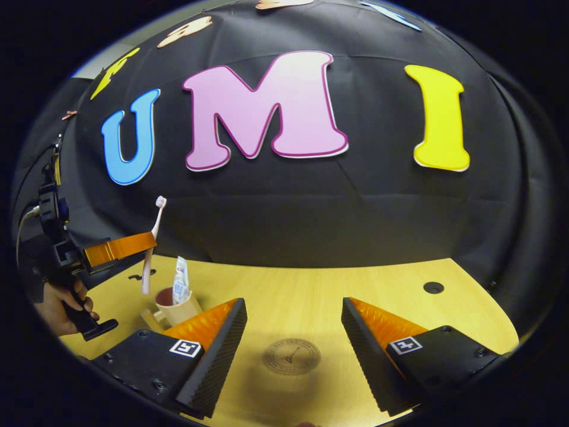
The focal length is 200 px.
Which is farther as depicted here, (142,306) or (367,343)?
(142,306)

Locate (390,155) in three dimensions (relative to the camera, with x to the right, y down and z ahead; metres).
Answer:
(0.220, -0.139, 0.339)

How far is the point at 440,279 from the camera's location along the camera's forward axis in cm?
32.2

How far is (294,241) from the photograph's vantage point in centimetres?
47.1

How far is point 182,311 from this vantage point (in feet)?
0.77

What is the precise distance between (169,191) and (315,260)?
45.3 cm

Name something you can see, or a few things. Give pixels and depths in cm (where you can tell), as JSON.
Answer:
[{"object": "wooden desktop", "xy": [296, 290], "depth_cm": 40.5}, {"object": "beige cup", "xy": [177, 307], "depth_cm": 22.9}, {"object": "toothpaste tube", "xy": [181, 283], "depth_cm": 26.9}, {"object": "toothbrush", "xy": [147, 273]}, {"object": "round coaster", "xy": [290, 356], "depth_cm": 22.4}]

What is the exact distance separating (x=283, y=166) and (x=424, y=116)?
0.35m

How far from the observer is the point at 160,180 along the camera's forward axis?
445mm

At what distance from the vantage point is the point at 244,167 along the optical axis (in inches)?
15.66

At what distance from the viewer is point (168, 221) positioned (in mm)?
516

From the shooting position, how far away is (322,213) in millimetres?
422

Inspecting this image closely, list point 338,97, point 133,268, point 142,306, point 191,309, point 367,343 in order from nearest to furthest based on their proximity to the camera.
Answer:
1. point 367,343
2. point 191,309
3. point 338,97
4. point 142,306
5. point 133,268

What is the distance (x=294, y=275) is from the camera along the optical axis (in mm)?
474

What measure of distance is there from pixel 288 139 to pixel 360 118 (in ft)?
0.51

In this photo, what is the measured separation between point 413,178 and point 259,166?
0.34m

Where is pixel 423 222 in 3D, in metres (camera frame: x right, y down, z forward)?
(0.340, 0.023, 0.378)

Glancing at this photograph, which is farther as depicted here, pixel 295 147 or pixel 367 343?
pixel 295 147
